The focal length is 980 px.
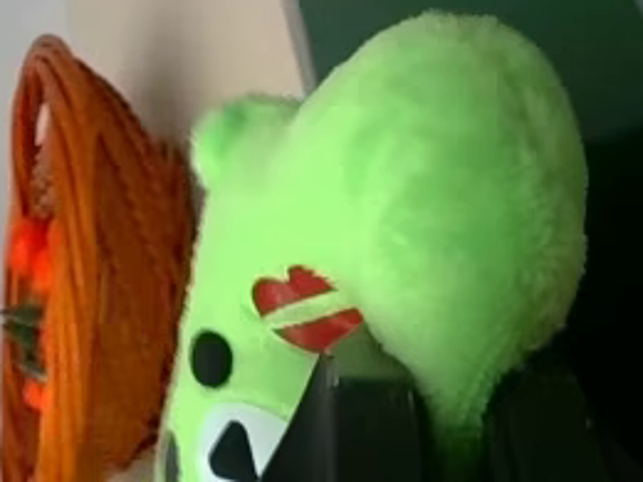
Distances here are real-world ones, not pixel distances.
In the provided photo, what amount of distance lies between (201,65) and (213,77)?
0.081 feet

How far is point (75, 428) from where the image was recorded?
0.418 meters

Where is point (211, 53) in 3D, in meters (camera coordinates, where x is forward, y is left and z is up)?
(0.448, 0.050, 0.085)

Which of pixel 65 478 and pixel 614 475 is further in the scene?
pixel 65 478

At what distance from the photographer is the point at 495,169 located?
8.3 centimetres

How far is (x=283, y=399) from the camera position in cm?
10.6

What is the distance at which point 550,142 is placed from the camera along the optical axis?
87 mm

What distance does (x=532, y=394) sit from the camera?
3.01 inches

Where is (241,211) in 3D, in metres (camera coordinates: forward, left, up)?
(0.118, 0.010, 0.004)

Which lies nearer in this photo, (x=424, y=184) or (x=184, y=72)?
(x=424, y=184)

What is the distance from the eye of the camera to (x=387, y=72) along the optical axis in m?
0.090

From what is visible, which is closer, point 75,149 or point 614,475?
point 614,475

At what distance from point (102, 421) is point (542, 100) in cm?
37.6

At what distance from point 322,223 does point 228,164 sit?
0.034m

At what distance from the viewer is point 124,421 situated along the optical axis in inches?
17.64

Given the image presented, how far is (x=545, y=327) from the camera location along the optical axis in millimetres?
83

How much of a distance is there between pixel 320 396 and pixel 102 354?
1.162ft

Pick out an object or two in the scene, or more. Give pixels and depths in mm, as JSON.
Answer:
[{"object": "plush", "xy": [436, 184], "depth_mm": 82}]
